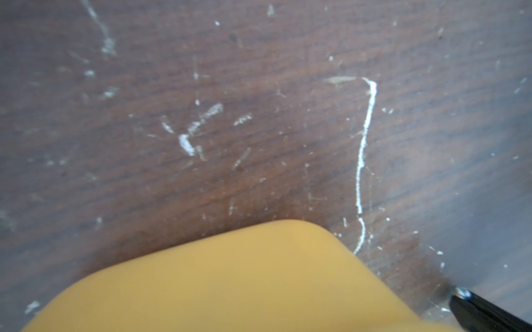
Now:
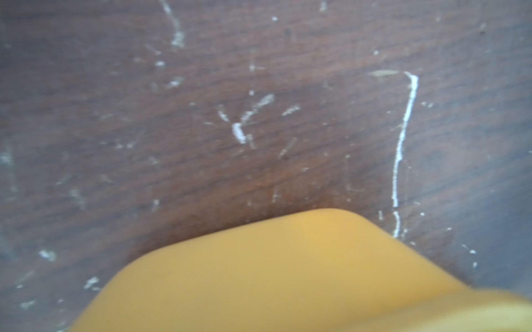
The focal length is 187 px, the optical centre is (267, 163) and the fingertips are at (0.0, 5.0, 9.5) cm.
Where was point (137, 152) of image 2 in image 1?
[71, 168]
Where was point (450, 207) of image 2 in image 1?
[416, 211]
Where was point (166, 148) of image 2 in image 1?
[105, 163]
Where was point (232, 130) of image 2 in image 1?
[178, 142]
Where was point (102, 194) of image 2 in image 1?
[35, 215]
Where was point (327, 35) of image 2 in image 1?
[277, 40]
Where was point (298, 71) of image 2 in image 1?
[247, 78]
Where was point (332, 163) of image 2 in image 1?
[291, 173]
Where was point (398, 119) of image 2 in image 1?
[358, 126]
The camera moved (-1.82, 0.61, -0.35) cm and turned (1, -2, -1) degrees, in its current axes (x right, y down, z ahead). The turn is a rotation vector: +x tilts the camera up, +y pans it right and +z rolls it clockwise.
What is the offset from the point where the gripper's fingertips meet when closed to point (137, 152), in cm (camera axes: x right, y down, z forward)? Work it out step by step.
Same point in image 1: (71, 168)
Lens distortion: small
Corrected for the turn = (71, 168) rotated by (-1, 2, 1) degrees = (84, 168)
Parallax in x = 84 - 137 = -53 px
Pixels from centre = 84 - 267 = -183 px
Depth = (focal length * move right - pixels from centre * move ahead) / parallax = (187 * (-1.82) - (-183) * (-0.35)) / (-53) = (-340.34 - 64.05) / (-53) = -404.39 / (-53) = 7.6 cm
Right of the camera = (x - centre x) * depth / focal length = (137 - 267) * 7.6 / 187 = -5.3 cm
Down from the camera = (y - centre y) * depth / focal length = (152 - 163) * 7.6 / 187 = -0.4 cm
From the fingertips = (right, down, depth) - fingertips = (-5.3, -0.4, 7.6) - (0.0, 5.0, 9.5) = (-5.3, -5.4, -1.9) cm
Is that point where the fingertips would close? no
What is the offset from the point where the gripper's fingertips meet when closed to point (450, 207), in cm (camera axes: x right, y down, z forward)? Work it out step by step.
Same point in image 1: (416, 211)
Lens distortion: small
Corrected for the turn = (416, 211) rotated by (-1, 2, 1) degrees = (427, 219)
Parallax in x = 427 - 450 = -23 px
Pixels from centre = 427 - 267 = 160 px
Depth = (focal length * move right - pixels from centre * move ahead) / parallax = (187 * (-1.82) - 160 * (-0.35)) / (-23) = (-340.34 - (-56)) / (-23) = -284.34 / (-23) = 12.4 cm
Right of the camera: about 12.2 cm
Down from the camera: about 2.7 cm
From the fingertips = (right, down, depth) - fingertips = (12.2, 2.7, 12.4) - (0.0, 5.0, 9.5) = (12.2, -2.3, 2.9) cm
Is that point where the fingertips would close? no
